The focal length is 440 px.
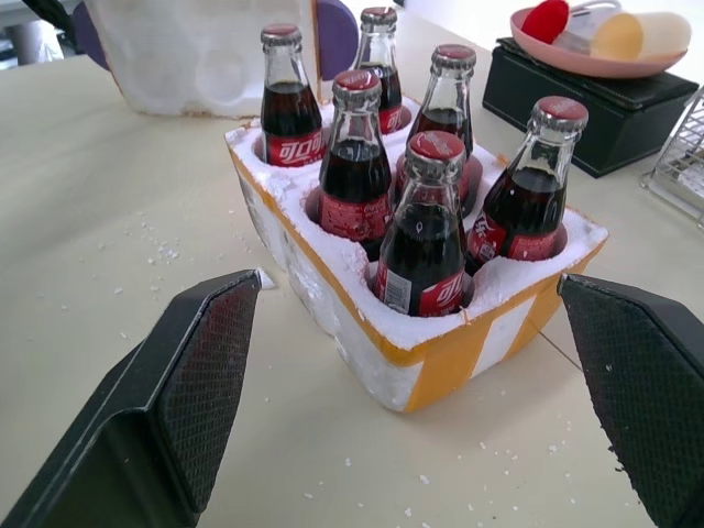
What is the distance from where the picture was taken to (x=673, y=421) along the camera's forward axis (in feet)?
0.212

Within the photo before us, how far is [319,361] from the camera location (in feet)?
1.058

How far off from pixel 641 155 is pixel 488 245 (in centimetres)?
36.7

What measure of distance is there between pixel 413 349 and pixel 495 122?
1.500 feet

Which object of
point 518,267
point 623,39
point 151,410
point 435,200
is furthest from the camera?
point 623,39

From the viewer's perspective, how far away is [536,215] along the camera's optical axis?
0.810ft

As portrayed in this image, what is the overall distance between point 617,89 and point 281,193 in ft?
1.281

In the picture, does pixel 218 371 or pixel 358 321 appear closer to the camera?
pixel 218 371

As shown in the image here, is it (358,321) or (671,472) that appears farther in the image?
(358,321)

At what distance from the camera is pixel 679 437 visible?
6.4 cm

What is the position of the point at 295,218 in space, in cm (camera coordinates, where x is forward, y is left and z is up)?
(28.4, 3.4, 3.0)

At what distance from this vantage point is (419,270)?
224 mm

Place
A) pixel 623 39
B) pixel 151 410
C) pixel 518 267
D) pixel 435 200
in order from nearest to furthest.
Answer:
pixel 151 410
pixel 435 200
pixel 518 267
pixel 623 39

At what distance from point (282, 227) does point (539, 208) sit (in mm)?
166

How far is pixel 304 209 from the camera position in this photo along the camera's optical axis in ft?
0.974

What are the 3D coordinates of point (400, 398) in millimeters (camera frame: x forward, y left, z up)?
(265, -33, -83)

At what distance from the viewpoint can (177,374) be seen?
62 millimetres

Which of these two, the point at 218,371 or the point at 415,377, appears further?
the point at 415,377

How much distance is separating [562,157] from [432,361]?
5.13 inches

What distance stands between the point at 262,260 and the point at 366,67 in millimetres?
186

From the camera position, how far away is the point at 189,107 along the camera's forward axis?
1.784 ft

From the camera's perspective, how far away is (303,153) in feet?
1.082

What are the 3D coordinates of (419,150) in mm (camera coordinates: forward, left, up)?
(201, -33, 53)
